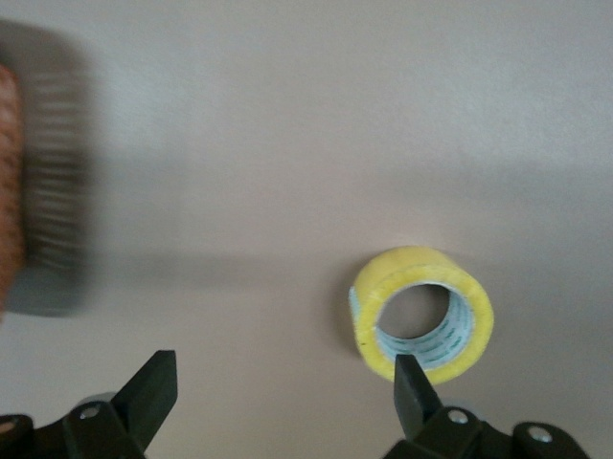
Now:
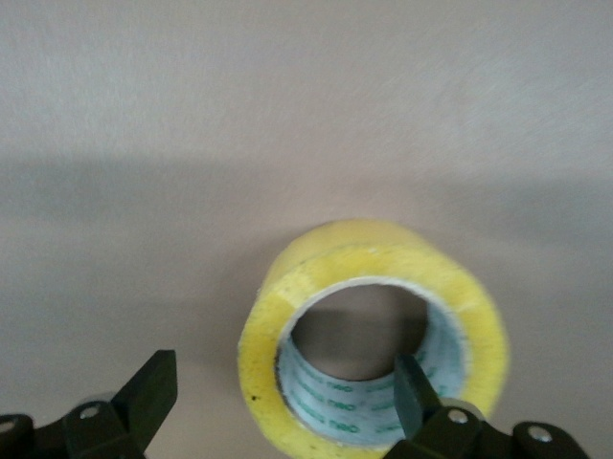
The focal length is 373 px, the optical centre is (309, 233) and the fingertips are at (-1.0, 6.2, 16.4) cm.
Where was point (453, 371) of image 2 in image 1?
[465, 328]
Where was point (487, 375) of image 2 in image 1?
[483, 329]
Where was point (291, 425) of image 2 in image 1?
[382, 358]
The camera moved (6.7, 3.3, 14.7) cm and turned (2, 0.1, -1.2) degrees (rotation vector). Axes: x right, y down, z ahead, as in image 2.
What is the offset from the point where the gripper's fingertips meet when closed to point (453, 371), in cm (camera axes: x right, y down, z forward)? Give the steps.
Same point in image 1: (465, 328)
Lens distortion: small
With the camera's turn undone = (465, 328) rotated by (-2, -0.1, 1.2) degrees = (464, 345)
Disparity in y = 345 − 371 = -26 px
Pixels from centre = 345 − 233 = 112 px
Depth = (focal length × move down − pixels from centre × move ahead) ÷ disparity = (373 × 3.3 − 112 × 14.7) ÷ (-26) = (1230.9 − 1646.4) ÷ (-26) = -415.5 ÷ (-26) = 16.0 cm
Right of the camera = (x − centre x) × depth ÷ focal length = (453 − 309) × 16.0 ÷ 373 = 6.2 cm
Down from the camera = (y − centre y) × depth ÷ focal length = (371 − 233) × 16.0 ÷ 373 = 5.9 cm
Offset = (right, down, depth) − fingertips = (6.2, 5.9, 16.0) − (-1.0, 6.2, 16.4) = (7.2, -0.3, -0.4) cm
Would closing now pinch that exact spot? no
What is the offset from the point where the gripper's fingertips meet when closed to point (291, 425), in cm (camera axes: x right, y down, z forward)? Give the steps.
Same point in image 1: (382, 358)
Lens distortion: small
With the camera's turn undone = (382, 358) rotated by (-2, -0.1, 1.2) degrees = (379, 374)
Disparity in x = 379 − 291 = 88 px
Pixels from centre = 379 − 309 = 70 px
Depth = (focal length × move right − pixels from centre × move ahead) ÷ disparity = (373 × 6.7 − 70 × 14.7) ÷ 88 = (2499.1 − 1029) ÷ 88 = 1470.1 ÷ 88 = 16.7 cm
Right of the camera = (x − centre x) × depth ÷ focal length = (291 − 309) × 16.7 ÷ 373 = -0.8 cm
Down from the camera = (y − centre y) × depth ÷ focal length = (425 − 233) × 16.7 ÷ 373 = 8.6 cm
Offset = (right, down, depth) − fingertips = (-0.8, 8.6, 16.7) − (-1.0, 6.2, 16.4) = (0.2, 2.4, 0.3) cm
Would closing now pinch that exact spot? no
